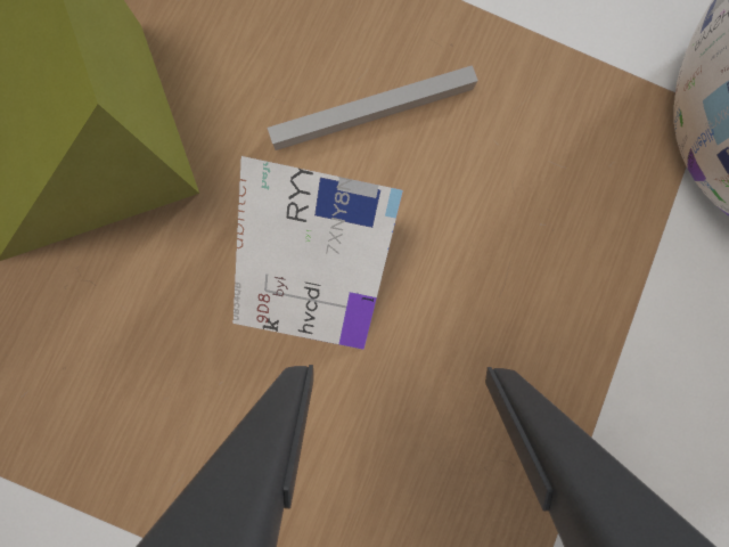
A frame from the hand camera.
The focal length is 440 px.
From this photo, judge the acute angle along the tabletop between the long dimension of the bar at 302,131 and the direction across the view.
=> Roughly 19 degrees
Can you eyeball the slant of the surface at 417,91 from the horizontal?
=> Roughly 1 degree
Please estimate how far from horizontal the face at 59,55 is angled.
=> Roughly 42 degrees
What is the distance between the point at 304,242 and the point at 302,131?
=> Roughly 6 centimeters
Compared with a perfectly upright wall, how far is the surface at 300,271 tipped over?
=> Roughly 54 degrees
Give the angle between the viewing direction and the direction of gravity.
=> Roughly 7 degrees
